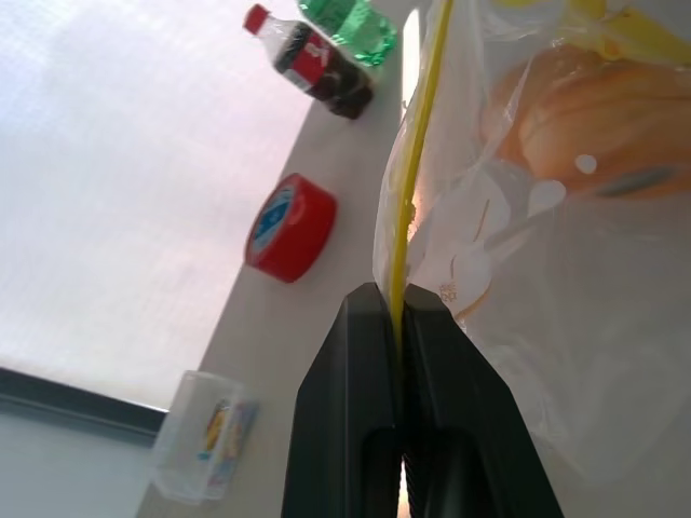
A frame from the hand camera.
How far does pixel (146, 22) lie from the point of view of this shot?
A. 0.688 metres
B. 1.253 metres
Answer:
A
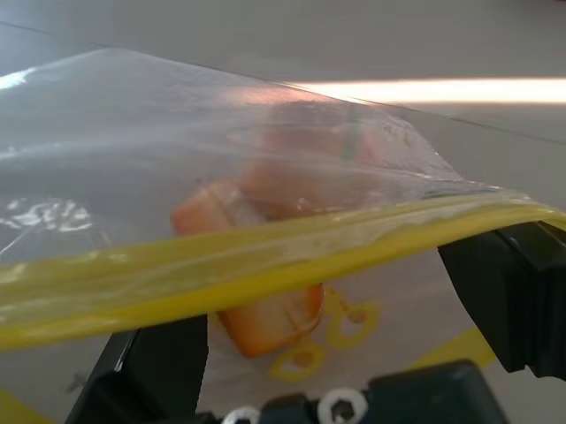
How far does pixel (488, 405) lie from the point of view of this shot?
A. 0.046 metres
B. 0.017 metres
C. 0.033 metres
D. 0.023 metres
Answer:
A
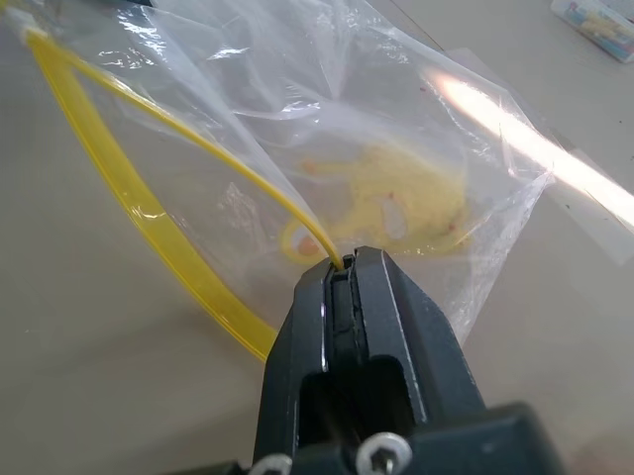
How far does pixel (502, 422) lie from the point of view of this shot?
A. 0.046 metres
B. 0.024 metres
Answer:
A
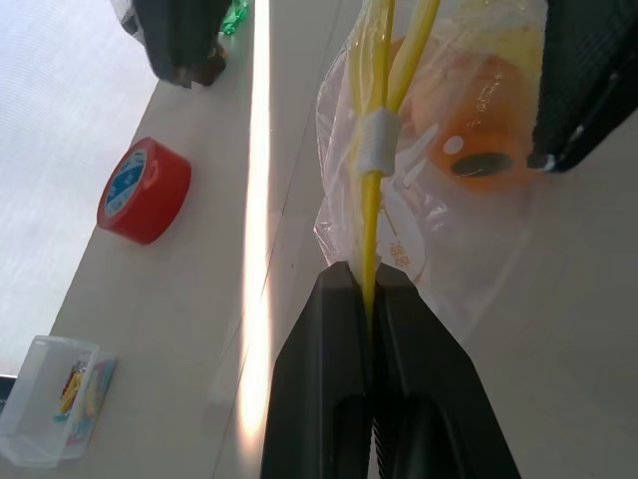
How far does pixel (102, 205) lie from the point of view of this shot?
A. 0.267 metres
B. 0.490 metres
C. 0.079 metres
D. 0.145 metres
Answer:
B
